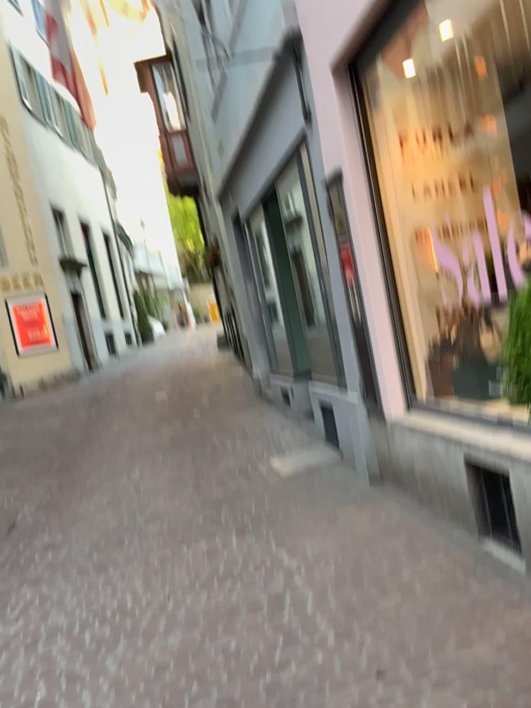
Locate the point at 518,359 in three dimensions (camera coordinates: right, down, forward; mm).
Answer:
(557, 14, 1942)

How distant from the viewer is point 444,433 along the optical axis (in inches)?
176

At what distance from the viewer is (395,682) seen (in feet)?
9.91

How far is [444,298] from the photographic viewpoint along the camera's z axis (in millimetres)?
4595

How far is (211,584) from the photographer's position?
4.64 metres

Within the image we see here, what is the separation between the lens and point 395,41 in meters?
4.64

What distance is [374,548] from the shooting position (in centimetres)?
456

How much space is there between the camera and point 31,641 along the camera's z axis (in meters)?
4.56

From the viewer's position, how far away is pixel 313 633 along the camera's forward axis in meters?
3.64

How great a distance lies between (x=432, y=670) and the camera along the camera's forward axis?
3.04m
